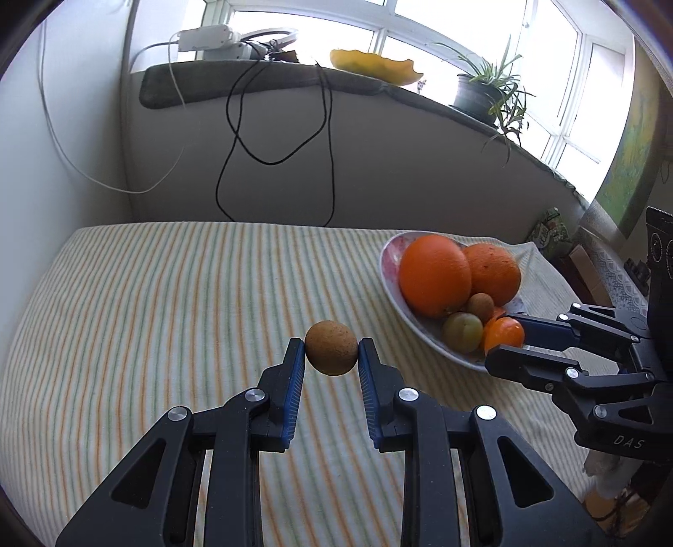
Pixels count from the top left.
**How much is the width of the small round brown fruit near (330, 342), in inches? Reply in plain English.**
Maybe 1.0 inches.

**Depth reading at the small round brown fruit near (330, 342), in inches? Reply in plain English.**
The depth is 4.5 inches.

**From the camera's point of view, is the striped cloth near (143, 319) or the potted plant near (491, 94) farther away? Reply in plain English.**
I'd go with the potted plant.

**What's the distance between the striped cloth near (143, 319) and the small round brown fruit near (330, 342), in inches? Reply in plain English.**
~6.2 inches

